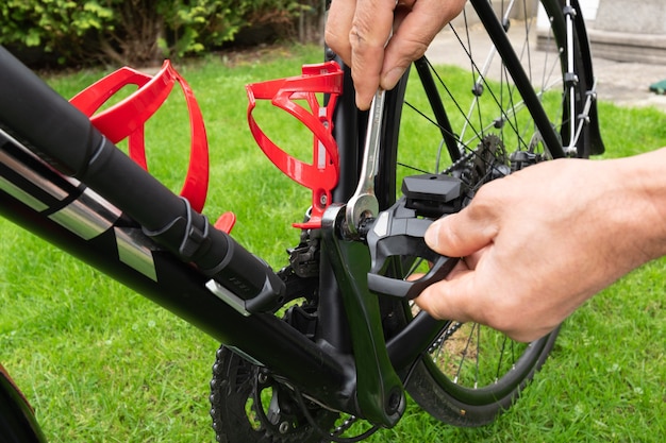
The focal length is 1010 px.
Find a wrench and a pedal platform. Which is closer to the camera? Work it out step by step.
Wrench: pixel (368, 169), depth ≈ 91.1 cm
Pedal platform: pixel (410, 234), depth ≈ 78.6 cm
Comparison: 78.6 < 91.1
Answer: pedal platform
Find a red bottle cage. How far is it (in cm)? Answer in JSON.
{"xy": [312, 121], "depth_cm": 89.2}
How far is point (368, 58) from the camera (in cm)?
83.9
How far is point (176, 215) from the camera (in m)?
0.741
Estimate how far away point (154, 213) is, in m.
0.731
